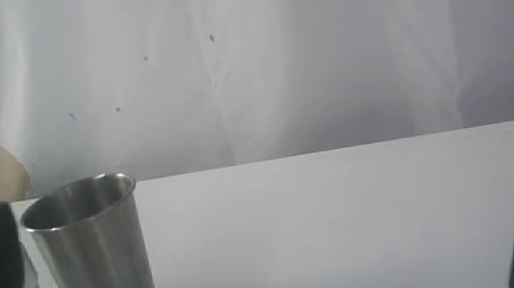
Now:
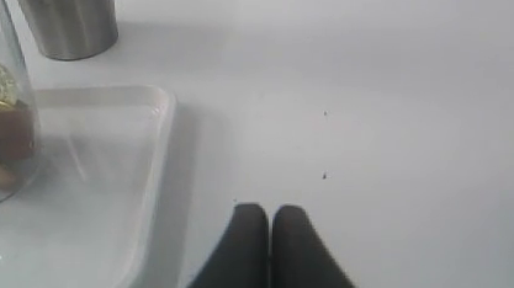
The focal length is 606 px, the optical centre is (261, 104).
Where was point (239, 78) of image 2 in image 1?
out of view
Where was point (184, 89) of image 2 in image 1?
out of view
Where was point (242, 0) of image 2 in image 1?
[273, 261]
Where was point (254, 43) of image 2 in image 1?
out of view
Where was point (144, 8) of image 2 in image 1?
[184, 284]
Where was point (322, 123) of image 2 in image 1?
out of view
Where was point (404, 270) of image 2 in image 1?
out of view
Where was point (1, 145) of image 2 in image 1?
out of view
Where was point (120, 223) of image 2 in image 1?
out of view
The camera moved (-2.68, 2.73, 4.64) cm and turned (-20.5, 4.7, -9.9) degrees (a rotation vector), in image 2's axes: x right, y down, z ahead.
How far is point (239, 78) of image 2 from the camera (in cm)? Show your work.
Same point in image 1: out of view, so can't triangulate
Depth: about 44.1 cm
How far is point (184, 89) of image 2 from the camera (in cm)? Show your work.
Same point in image 1: out of view, so can't triangulate
Depth: about 43.4 cm
